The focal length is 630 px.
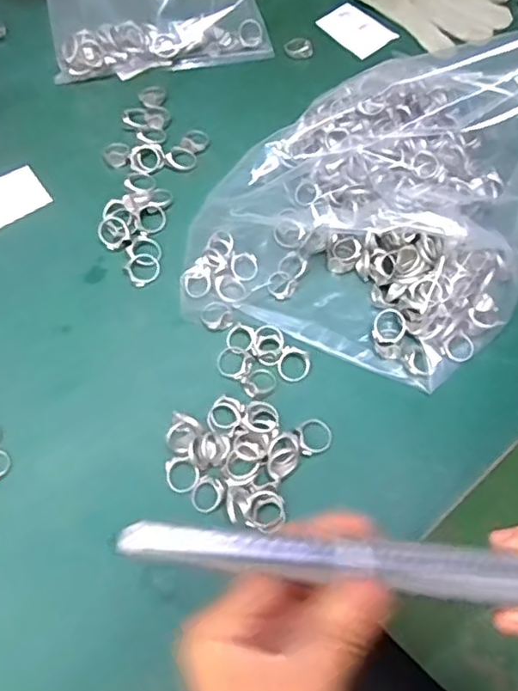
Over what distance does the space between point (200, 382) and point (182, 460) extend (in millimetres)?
61

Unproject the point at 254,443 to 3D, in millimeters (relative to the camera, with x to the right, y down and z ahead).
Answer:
(-2, 67, 444)

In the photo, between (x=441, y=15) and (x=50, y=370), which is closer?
(x=50, y=370)

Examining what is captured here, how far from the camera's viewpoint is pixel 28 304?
51.8 cm

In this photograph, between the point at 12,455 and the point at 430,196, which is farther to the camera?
the point at 430,196

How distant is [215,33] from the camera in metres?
0.63

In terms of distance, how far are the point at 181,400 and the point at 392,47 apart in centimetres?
43.2

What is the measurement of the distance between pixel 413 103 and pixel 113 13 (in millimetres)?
318

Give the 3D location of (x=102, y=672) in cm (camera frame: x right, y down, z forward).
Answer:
(-9.4, 19.8, 40.6)

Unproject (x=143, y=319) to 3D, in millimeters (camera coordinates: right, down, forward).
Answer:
(-89, -21, 503)

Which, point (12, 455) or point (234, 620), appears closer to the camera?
point (234, 620)

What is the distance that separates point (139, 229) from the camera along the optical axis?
0.54 metres

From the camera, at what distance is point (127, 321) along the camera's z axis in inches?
19.81

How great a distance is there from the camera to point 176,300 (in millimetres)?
506

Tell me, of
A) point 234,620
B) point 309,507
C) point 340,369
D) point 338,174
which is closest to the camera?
point 234,620

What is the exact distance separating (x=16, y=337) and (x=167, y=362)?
0.395 feet

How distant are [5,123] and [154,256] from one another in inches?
8.80

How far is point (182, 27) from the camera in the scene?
2.054 feet

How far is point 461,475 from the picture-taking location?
0.44 metres

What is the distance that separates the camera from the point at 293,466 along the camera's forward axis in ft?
1.44

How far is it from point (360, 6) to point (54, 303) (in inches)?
18.21

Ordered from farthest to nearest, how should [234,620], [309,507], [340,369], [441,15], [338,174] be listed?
[441,15] > [338,174] > [340,369] > [309,507] > [234,620]

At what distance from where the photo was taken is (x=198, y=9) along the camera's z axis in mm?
630
